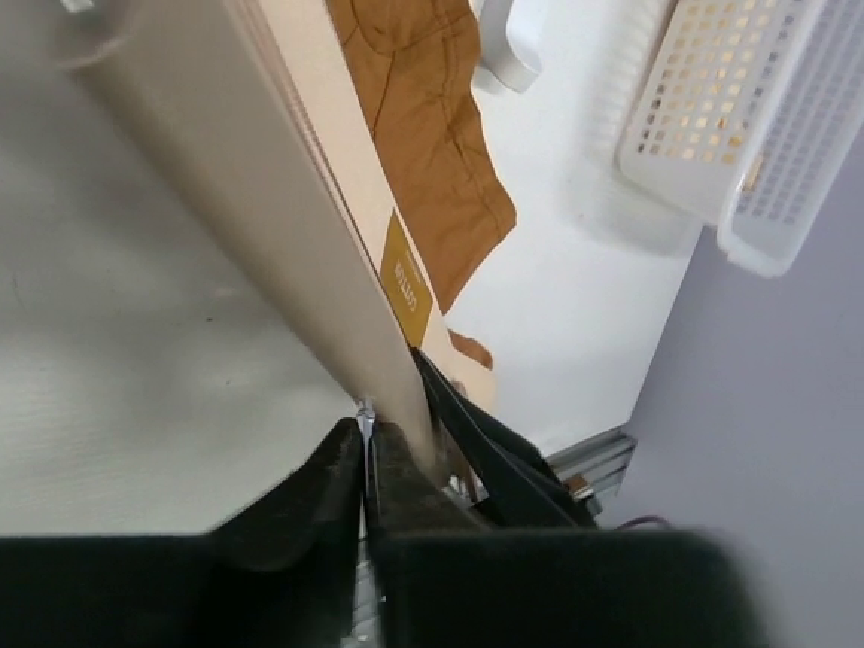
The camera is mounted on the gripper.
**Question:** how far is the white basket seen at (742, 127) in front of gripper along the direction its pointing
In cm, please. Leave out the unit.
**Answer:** 26.3

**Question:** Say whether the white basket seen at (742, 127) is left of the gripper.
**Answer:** no

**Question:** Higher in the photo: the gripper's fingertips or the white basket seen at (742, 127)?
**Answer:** the white basket seen at (742, 127)

